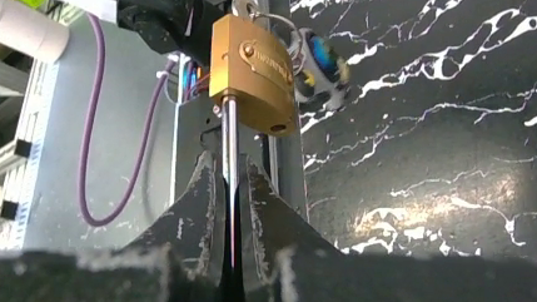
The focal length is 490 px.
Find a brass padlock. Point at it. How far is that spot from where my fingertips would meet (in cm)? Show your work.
Where the fingertips would meet: pixel (233, 155), depth ~ 14.9 cm
Brass padlock: pixel (252, 67), depth ~ 13.8 cm
Ahead = object depth - fingertip depth = 13.8 - 14.9 = -1.1 cm
Right of the fingertips ~ 0.5 cm
Down from the fingertips ~ -2.6 cm
Straight-line distance = sqrt(ahead**2 + right**2 + down**2) = sqrt((-1.1)**2 + 0.5**2 + (-2.6)**2) = 2.9 cm
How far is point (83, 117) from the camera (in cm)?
74.2
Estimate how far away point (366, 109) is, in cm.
40.2
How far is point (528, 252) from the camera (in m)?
0.286
